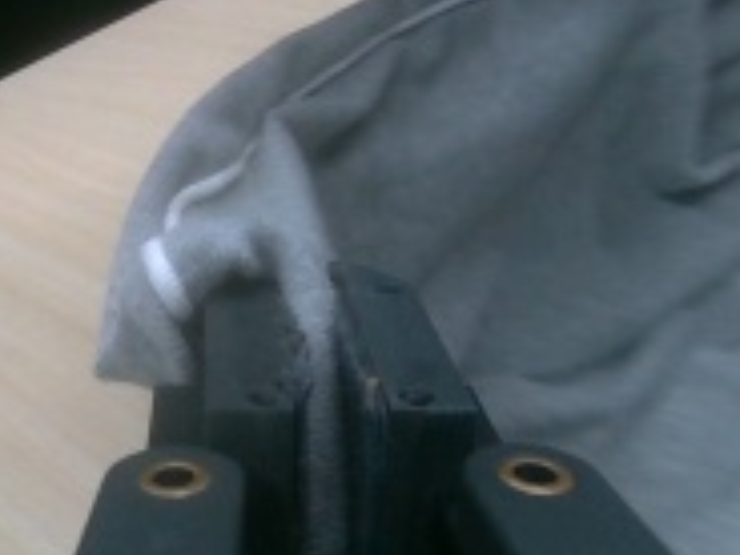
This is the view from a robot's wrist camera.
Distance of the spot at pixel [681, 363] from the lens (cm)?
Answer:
It's roughly 28.0 cm from the lens.
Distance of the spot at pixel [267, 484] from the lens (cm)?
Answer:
It's roughly 8.1 cm from the lens.
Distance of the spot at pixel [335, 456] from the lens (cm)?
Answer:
It's roughly 8.9 cm from the lens.
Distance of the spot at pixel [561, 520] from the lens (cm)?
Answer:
It's roughly 6.9 cm from the lens.
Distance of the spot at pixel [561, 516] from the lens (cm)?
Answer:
It's roughly 7.0 cm from the lens.
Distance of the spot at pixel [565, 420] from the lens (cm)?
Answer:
It's roughly 26.1 cm from the lens.
